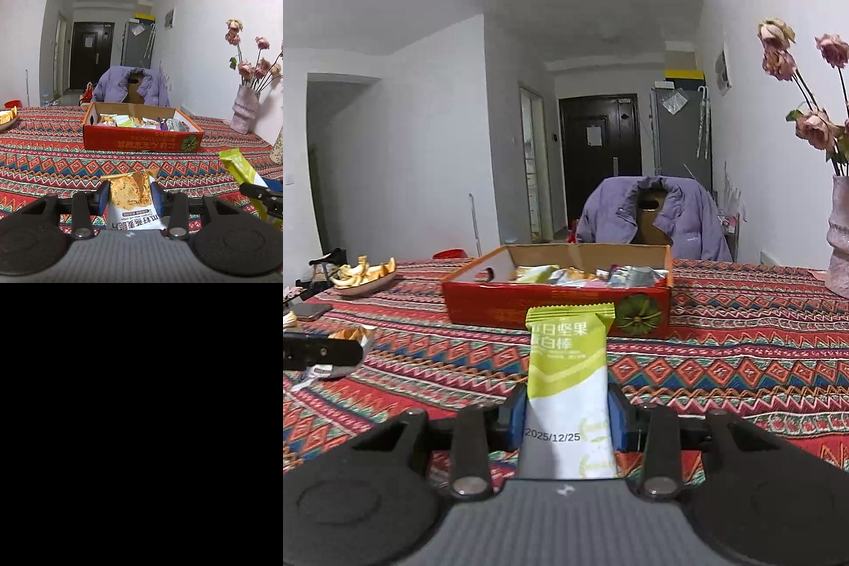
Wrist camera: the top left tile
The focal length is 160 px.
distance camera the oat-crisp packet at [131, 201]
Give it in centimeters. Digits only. 12.4
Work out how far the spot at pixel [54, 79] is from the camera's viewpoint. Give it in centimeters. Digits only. 313.7
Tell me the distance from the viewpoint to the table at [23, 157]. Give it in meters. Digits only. 0.328
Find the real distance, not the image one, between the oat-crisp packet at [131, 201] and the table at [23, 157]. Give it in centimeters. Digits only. 35.0
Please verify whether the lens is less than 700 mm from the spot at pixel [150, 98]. No.
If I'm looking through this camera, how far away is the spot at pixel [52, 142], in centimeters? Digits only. 40.8
